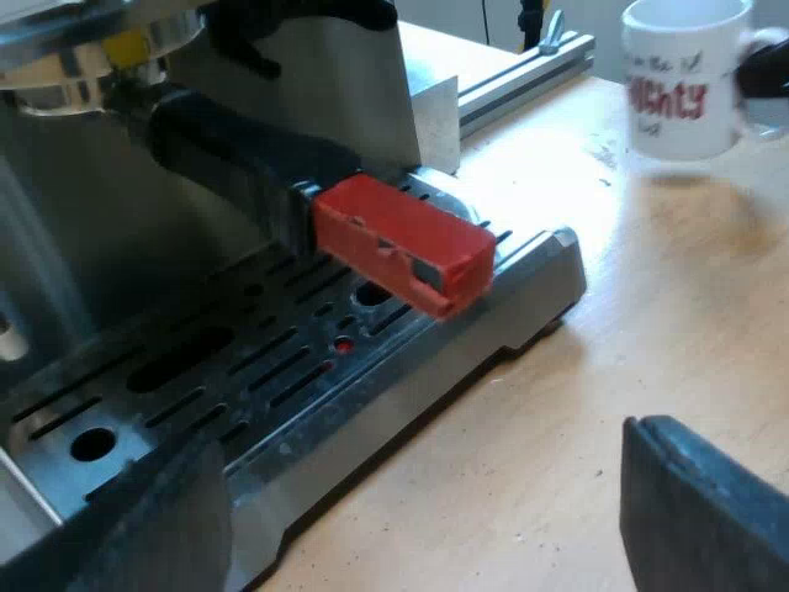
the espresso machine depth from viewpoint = 13 inches.
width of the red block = 1 inch.
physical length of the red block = 2 inches.
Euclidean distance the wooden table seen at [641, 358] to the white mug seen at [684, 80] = 8 inches.
